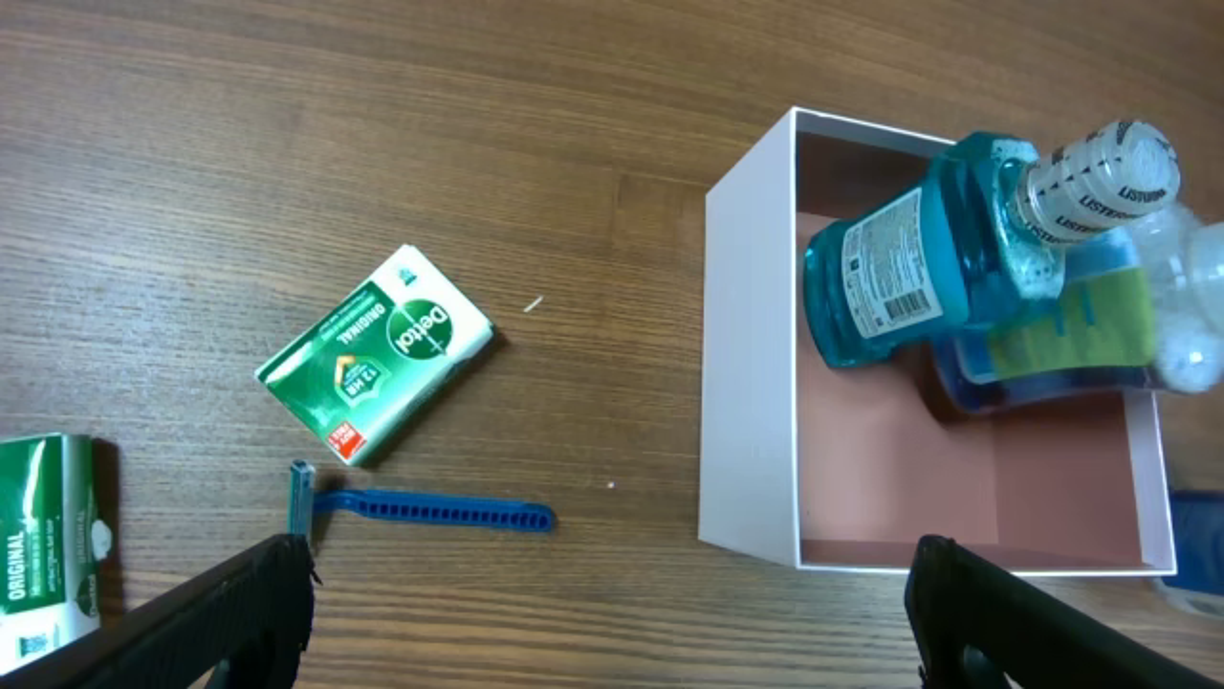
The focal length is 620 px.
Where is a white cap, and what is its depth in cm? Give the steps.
Pixel: (1106, 178)
Edges: (1079, 143), (1114, 226)
Size in the image = sqrt((1114 - 1079)**2 + (226 - 143)**2) = 90 px
Actual size ~ 2.9 cm
Depth = focal length * actual size / size in the image = 620 * 2.9 / 90 = 20.0 cm
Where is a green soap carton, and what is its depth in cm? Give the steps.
Pixel: (358, 372)
Edges: (305, 424), (449, 280)
Size in the image = sqrt((449 - 305)**2 + (424 - 280)**2) = 204 px
Actual size ~ 8.5 cm
Depth = focal length * actual size / size in the image = 620 * 8.5 / 204 = 25.8 cm
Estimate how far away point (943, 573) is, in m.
0.09
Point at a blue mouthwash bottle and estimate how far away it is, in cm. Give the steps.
Pixel: (938, 266)
Edges: (959, 142), (1017, 315)
Size in the image = sqrt((1017 - 959)**2 + (315 - 142)**2) = 182 px
Actual size ~ 7.2 cm
Depth = focal length * actual size / size in the image = 620 * 7.2 / 182 = 24.5 cm
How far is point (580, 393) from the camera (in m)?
0.31
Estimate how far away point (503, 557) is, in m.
0.29
